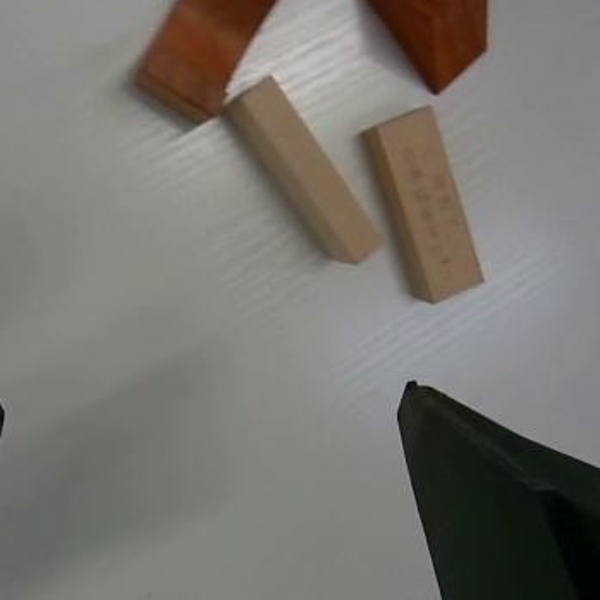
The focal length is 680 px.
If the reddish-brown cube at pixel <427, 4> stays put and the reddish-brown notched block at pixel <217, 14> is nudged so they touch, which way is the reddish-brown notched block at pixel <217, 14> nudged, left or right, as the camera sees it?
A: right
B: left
A
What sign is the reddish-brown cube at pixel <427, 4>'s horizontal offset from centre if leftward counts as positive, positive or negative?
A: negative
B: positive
A
